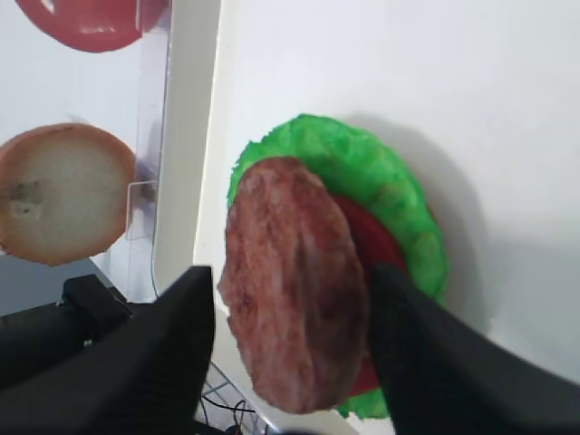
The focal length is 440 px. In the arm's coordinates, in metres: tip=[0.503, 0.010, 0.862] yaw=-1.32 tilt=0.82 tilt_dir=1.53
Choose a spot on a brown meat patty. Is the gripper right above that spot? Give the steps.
Brown meat patty: pixel (293, 289)
Going straight down, the gripper lands at: (295, 292)
Error right in the image ≈ -0.001 m
Error up in the image ≈ 0.000 m
Image right, in the arm's axes = (cos(yaw), sin(yaw)) = (cos(-1.32), sin(-1.32)) = (0.248, -0.969)
Image up, in the arm's axes = (-sin(yaw), cos(yaw)) = (0.969, 0.248)
Move = error right × image right + error up × image up = -0.001 × (0.248, -0.969) + 0.000 × (0.969, 0.248) = (0.000, 0.001) m
New position = tip + move = (0.503, 0.010) + (0.000, 0.001) = (0.503, 0.011) m
Length of the move = √(0.000² + 0.001²) = 0.001 m
Lined up (within 0.02 m)? 0.001 < 0.02, so yes
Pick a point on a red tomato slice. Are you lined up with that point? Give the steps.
Red tomato slice: pixel (375, 244)
Going straight down, the gripper lands at: (295, 292)
Error right in the image ≈ -0.001 m
Error up in the image ≈ 0.007 m
Image right, in the arm's axes = (cos(yaw), sin(yaw)) = (cos(-1.32), sin(-1.32)) = (0.248, -0.969)
Image up, in the arm's axes = (-sin(yaw), cos(yaw)) = (0.969, 0.248)
Move = error right × image right + error up × image up = -0.001 × (0.248, -0.969) + 0.007 × (0.969, 0.248) = (0.007, 0.003) m
New position = tip + move = (0.503, 0.010) + (0.007, 0.003) = (0.510, 0.013) m
Length of the move = √(0.007² + 0.003²) = 0.008 m
Lined up (within 0.02 m)? 0.008 < 0.02, so yes
